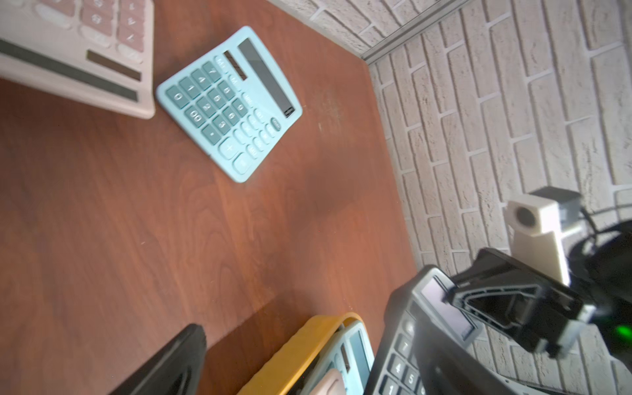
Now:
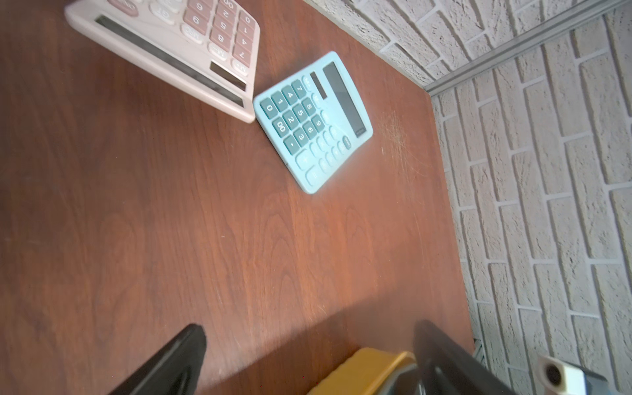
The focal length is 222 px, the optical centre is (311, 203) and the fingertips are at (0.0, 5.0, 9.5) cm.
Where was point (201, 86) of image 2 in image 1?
[73, 83]
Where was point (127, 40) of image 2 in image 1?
out of view
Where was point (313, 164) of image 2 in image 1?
[240, 151]
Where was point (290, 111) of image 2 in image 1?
[204, 97]
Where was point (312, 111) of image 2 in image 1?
[231, 94]
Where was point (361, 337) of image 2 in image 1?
[312, 307]
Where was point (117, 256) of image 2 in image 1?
[4, 289]
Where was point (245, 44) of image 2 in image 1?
[133, 24]
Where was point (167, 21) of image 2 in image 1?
[13, 3]
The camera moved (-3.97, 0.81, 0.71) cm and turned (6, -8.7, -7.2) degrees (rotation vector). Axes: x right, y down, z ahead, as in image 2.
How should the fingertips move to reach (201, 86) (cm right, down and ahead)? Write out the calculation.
Match in image 1: (73, 83)
Lens distortion: small
With the camera's turn undone = (73, 83) rotated by (-6, 8.7, 7.2) degrees = (157, 102)
Disparity in x = 157 - 201 = -44 px
Pixels from centre = 157 - 311 = -154 px
Depth = (focal length * move right - pixels from centre * move ahead) / disparity = (222 * (-3.97) - (-154) * 0.71) / (-44) = (-881.34 - (-109.34)) / (-44) = -772 / (-44) = 17.5 cm
Right of the camera: about -8.6 cm
Down from the camera: about -8.7 cm
Offset = (right, down, depth) - fingertips = (-8.6, -8.7, 17.5) - (0.0, 5.0, 9.5) = (-8.6, -13.7, 8.0) cm
If I closed now, would that point be between the fingertips? no
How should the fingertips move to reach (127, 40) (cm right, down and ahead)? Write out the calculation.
Match in image 1: out of view, so can't triangulate
Estimated depth: about 14.8 cm
Right of the camera: about -12.2 cm
Down from the camera: about -10.3 cm
Offset = (right, down, depth) - fingertips = (-12.2, -10.3, 14.8) - (0.0, 5.0, 9.5) = (-12.2, -15.3, 5.3) cm
If I closed now, would that point be between the fingertips? no
